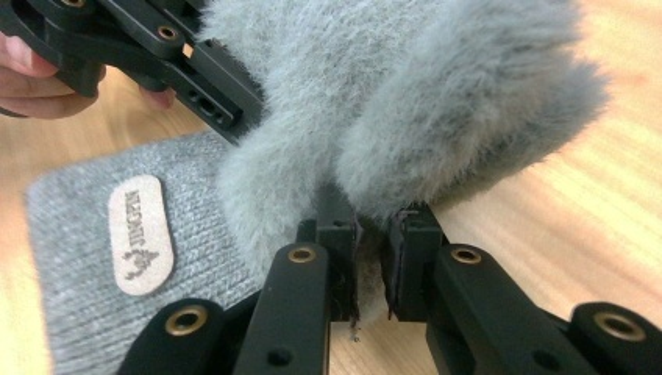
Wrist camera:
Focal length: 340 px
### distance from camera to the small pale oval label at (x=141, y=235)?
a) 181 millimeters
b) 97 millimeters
a)

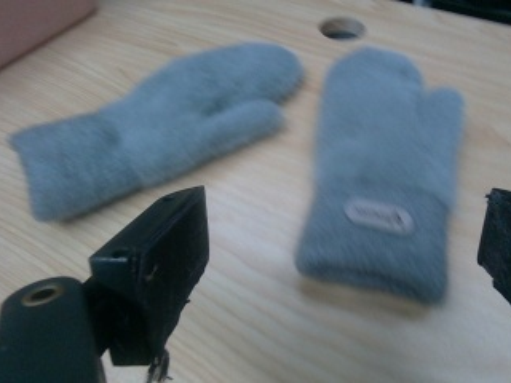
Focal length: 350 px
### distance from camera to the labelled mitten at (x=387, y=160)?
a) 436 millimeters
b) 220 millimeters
b)

